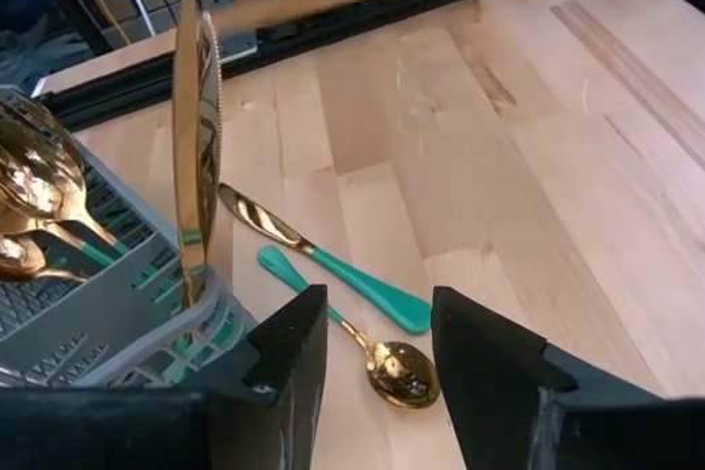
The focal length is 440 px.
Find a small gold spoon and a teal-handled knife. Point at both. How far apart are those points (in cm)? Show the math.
Small gold spoon: at (29, 171), depth ≈ 30.2 cm
Teal-handled knife: at (406, 309), depth ≈ 27.9 cm
Gap across the image ≈ 27.2 cm
Depth gap = 30.2 - 27.9 = 2.3 cm
Straight-line distance = sqrt(gap across the image^2 + depth gap^2) = sqrt(27.2^2 + 2.3^2) = 27.3 cm
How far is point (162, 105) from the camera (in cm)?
51.3
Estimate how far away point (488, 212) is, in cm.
30.5
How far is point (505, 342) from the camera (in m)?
0.073
